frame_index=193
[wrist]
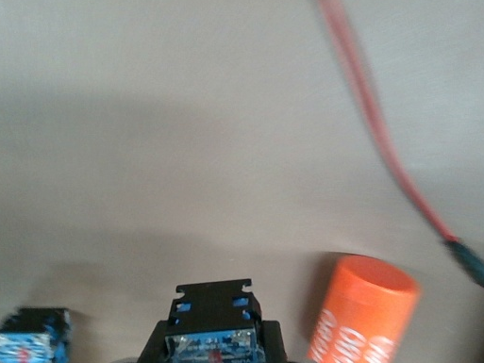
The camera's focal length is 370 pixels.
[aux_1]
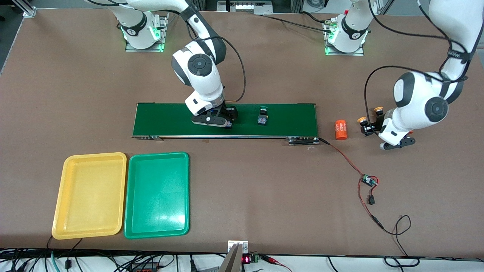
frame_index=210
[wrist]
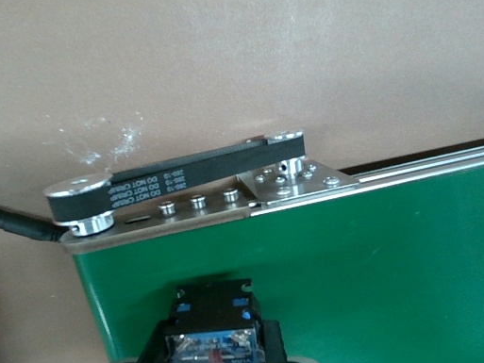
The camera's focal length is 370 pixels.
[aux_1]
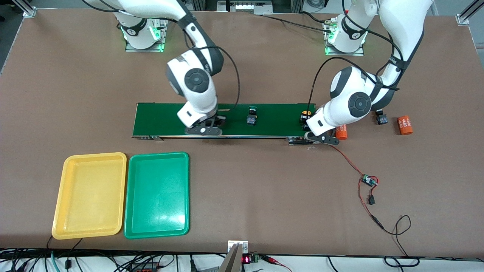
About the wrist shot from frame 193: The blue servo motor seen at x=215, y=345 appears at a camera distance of 12.7 centimetres.
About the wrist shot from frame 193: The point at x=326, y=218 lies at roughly 22.8 centimetres from the camera.
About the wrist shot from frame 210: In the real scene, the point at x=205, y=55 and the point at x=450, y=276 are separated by 18.2 centimetres, point to point.
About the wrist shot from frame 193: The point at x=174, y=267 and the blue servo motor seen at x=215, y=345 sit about 11.1 centimetres from each other.
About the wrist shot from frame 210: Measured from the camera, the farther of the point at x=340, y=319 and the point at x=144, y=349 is the point at x=340, y=319.
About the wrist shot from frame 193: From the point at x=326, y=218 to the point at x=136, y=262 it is 12.4 centimetres.
